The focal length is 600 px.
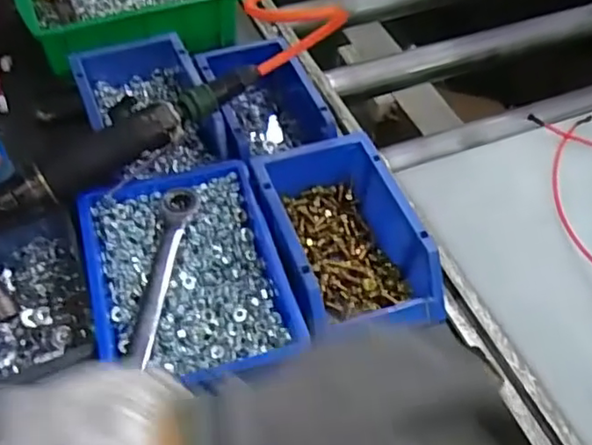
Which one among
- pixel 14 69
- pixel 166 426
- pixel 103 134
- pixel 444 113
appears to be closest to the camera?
pixel 166 426

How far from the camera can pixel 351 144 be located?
1.826 ft

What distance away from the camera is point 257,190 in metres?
0.52

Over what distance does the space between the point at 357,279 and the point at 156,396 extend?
29.3 cm

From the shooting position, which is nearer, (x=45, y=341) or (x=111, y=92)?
(x=45, y=341)

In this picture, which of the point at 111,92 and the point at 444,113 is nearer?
the point at 111,92

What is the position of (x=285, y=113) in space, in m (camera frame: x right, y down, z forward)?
(-0.011, -0.117, 0.649)

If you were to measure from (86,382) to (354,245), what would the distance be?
33.3 centimetres

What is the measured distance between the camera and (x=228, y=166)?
0.54m

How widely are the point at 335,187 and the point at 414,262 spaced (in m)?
0.12

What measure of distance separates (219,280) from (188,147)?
0.535ft

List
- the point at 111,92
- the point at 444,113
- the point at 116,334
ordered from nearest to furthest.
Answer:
1. the point at 116,334
2. the point at 111,92
3. the point at 444,113

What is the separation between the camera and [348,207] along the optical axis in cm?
57.5

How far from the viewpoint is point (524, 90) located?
5.435 ft

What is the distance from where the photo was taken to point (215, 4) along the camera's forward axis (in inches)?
27.59

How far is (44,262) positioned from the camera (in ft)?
1.70

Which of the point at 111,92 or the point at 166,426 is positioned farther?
the point at 111,92

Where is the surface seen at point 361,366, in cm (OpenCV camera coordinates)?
(2.9, 6.3, 26.5)

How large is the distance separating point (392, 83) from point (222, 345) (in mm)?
452

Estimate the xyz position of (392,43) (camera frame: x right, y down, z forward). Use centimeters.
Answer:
(18.3, -34.0, 114.8)

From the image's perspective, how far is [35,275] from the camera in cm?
51.2

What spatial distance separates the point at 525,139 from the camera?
2.273ft

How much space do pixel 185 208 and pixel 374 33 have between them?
0.76m
